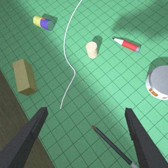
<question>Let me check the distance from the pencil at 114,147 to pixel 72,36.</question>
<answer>13.9 inches</answer>
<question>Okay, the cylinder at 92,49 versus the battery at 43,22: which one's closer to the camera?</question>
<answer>the cylinder</answer>
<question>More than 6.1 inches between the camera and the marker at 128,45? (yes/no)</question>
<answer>yes</answer>
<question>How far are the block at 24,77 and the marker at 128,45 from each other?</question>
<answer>12.0 inches</answer>
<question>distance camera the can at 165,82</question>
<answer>10.8 inches</answer>
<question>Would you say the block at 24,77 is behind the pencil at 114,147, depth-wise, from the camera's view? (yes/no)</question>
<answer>yes</answer>
